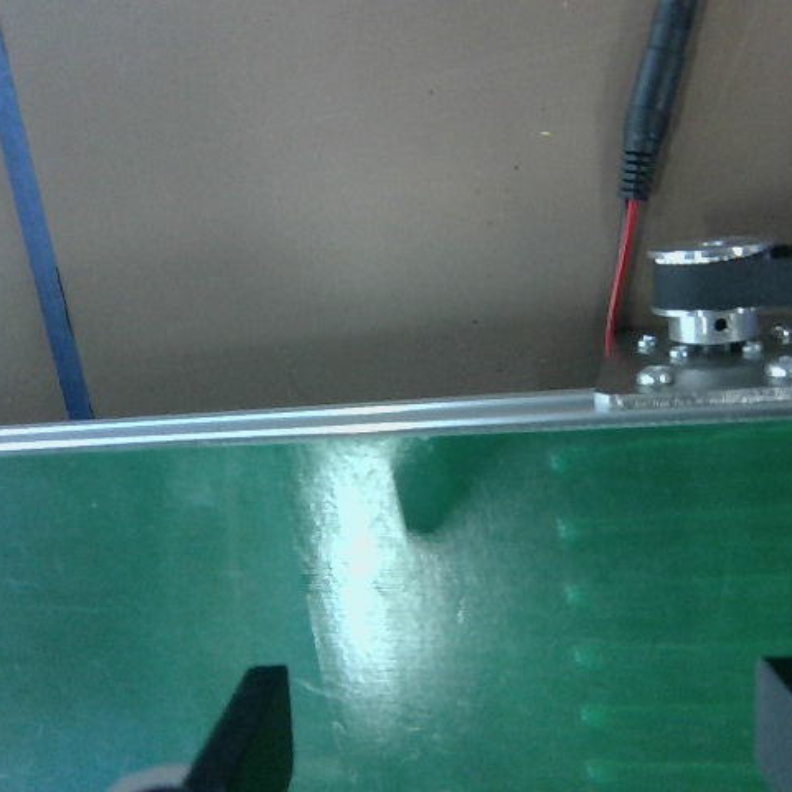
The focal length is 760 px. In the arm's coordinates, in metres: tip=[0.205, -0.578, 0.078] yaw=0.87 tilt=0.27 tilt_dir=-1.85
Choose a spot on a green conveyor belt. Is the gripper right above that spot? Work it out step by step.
Green conveyor belt: pixel (540, 611)
Where the gripper would land: (524, 659)
Error right in the picture ≈ 0.003 m
Error up in the picture ≈ 0.012 m
Picture right, in the arm's axes = (cos(yaw), sin(yaw)) = (cos(0.87), sin(0.87)) = (0.645, 0.764)
Picture up, in the arm's axes = (-sin(yaw), cos(yaw)) = (-0.764, 0.645)
Move = error right × picture right + error up × picture up = 0.003 × (0.645, 0.764) + 0.012 × (-0.764, 0.645) = (-0.007, 0.010) m
Target = tip + move = (0.205, -0.578) + (-0.007, 0.010) = (0.198, -0.568) m
Distance to move = √((-0.007)² + 0.010²) = 0.012 m
Lined up (within 0.02 m)? 0.012 < 0.02, so yes
